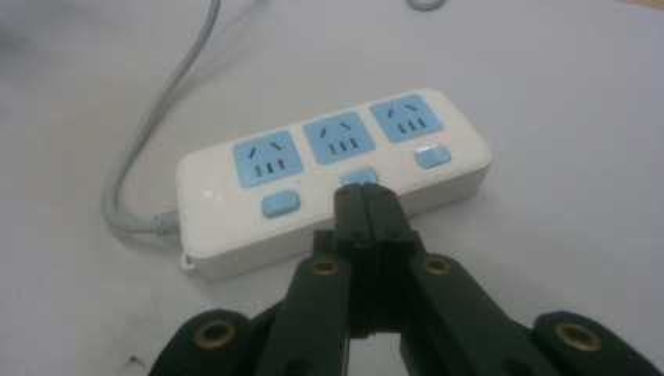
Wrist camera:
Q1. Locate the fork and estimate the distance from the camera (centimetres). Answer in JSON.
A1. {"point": null, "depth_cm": null}

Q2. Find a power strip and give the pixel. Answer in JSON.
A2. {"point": [332, 177]}

